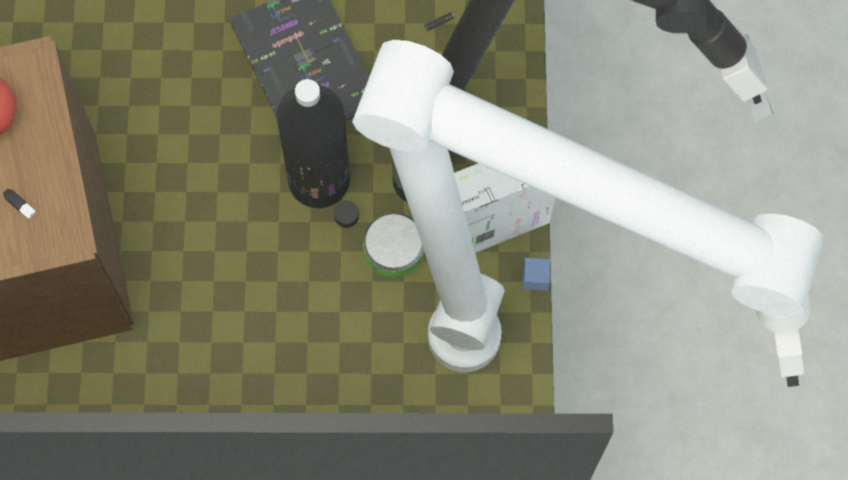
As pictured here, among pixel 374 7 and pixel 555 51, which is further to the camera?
pixel 555 51

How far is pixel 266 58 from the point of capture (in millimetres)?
2566

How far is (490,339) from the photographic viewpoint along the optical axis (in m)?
2.42

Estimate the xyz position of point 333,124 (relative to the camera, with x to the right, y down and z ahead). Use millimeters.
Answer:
(-116, -148, 2286)

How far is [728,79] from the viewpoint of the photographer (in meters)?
2.29

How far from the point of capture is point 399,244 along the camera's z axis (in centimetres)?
245.8

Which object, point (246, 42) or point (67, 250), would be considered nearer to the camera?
point (67, 250)

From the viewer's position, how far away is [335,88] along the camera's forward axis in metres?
2.55

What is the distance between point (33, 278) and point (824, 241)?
1.57 m

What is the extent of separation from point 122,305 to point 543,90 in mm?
679

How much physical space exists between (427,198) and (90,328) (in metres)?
0.69

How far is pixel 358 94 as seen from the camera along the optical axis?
254.9cm

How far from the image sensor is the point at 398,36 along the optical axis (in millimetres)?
2599

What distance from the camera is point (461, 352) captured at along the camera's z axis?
2.41 meters

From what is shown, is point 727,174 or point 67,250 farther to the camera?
point 727,174

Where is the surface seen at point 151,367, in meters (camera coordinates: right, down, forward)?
(-0.372, 0.174, 2.435)

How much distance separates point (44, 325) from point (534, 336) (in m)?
0.66
